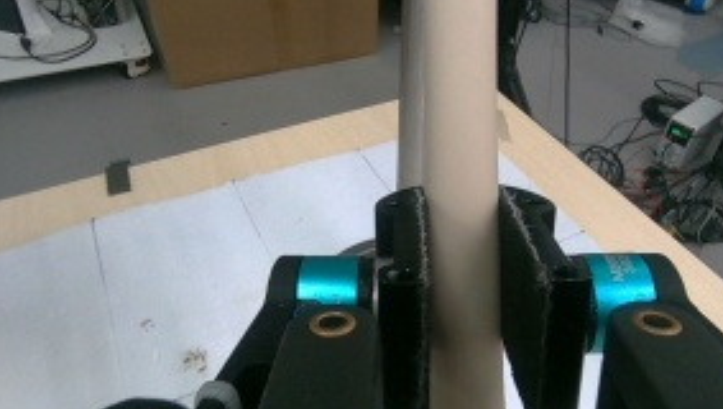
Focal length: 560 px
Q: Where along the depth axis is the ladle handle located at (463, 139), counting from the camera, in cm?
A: About 8.0 cm.
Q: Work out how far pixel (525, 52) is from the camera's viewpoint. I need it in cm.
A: About 216.0 cm.
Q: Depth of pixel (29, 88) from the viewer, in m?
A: About 1.896 m.
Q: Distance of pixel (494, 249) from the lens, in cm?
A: About 9.3 cm.
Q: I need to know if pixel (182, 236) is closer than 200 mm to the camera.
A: No.
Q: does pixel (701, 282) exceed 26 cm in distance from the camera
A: Yes.
